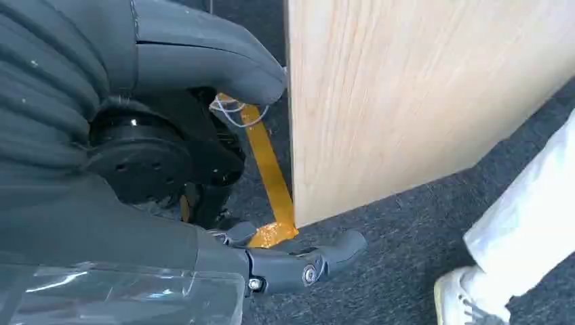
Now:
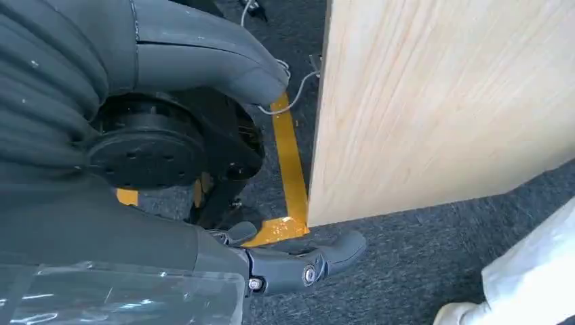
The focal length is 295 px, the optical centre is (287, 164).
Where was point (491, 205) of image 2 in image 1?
[461, 179]
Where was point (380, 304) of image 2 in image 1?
[377, 289]
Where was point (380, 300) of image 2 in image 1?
[376, 285]
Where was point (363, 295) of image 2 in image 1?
[360, 284]
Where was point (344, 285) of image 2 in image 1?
[341, 277]
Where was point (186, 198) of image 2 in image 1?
[174, 216]
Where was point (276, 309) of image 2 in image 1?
[279, 314]
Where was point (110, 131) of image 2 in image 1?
[99, 145]
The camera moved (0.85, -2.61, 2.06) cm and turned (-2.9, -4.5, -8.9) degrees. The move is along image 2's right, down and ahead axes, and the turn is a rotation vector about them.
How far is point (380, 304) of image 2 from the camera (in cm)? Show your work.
In image 1: (377, 289)
Lens distortion: small
Without the rotation = (377, 289) rotated by (2.9, 4.5, 8.9) degrees = (381, 289)
Disparity in y = 289 − 304 = -15 px
Pixels from centre = 289 − 164 = 125 px
Depth = (focal length × move down − pixels from centre × move ahead) / disparity = (295 × (-2.61) − 125 × 2.06) / (-15) = (-769.95 − 257.5) / (-15) = -1027.45 / (-15) = 68.5 cm
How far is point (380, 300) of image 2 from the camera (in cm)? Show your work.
In image 1: (376, 285)
Lens distortion: small
Without the rotation = (376, 285) rotated by (2.9, 4.5, 8.9) degrees = (381, 285)
Disparity in y = 285 − 300 = -15 px
Pixels from centre = 285 − 164 = 121 px
Depth = (focal length × move down − pixels from centre × move ahead) / disparity = (295 × (-2.61) − 121 × 2.06) / (-15) = (-769.95 − 249.26) / (-15) = -1019.21 / (-15) = 67.9 cm
